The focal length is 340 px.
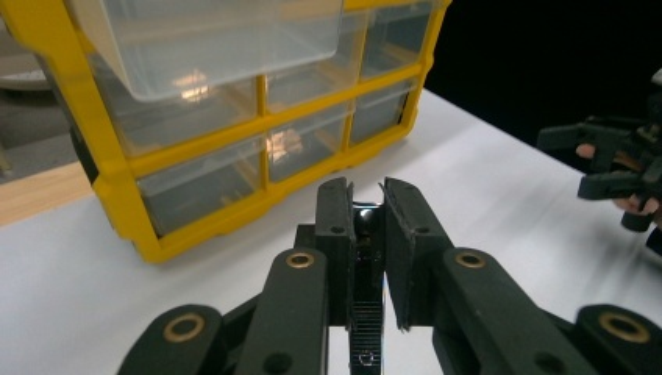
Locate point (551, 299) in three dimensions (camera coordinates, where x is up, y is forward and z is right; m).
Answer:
(-0.115, 0.342, 0.227)

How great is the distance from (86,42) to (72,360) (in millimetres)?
233

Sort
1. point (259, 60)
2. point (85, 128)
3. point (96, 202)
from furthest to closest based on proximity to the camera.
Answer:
point (96, 202), point (85, 128), point (259, 60)

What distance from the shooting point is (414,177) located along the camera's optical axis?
1.515 feet

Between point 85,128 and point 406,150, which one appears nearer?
point 85,128

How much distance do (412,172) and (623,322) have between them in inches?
16.47

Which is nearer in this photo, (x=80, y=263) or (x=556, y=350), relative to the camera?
(x=556, y=350)

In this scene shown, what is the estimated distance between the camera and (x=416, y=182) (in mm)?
455

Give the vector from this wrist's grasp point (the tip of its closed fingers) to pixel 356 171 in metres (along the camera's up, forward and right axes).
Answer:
(0.028, 0.346, 0.026)

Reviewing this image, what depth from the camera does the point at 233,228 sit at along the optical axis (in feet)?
1.177

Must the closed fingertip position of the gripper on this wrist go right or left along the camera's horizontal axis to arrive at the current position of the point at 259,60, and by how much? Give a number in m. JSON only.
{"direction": "left", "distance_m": 0.046}

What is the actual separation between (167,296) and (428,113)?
1.608 feet

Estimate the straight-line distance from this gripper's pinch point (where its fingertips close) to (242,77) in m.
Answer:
0.098

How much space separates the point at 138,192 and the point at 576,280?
1.434ft

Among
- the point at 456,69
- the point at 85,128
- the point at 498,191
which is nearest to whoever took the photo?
the point at 85,128

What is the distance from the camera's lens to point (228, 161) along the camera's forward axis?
0.996 feet

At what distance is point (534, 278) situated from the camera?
358 mm

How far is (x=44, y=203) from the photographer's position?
1.267 feet

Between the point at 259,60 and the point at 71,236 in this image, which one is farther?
the point at 71,236

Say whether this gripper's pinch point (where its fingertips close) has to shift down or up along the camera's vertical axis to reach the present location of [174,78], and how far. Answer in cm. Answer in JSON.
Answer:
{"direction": "up", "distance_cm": 5.4}

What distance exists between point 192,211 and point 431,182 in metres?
0.303

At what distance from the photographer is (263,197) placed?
1.218ft

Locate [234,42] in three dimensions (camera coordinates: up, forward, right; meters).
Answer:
(0.068, 0.158, -0.044)

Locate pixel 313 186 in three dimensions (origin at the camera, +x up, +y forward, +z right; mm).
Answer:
(0, 427, -21)

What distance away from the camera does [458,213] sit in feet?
1.372

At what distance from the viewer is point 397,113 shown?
0.489m

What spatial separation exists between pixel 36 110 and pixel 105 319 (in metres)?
1.731
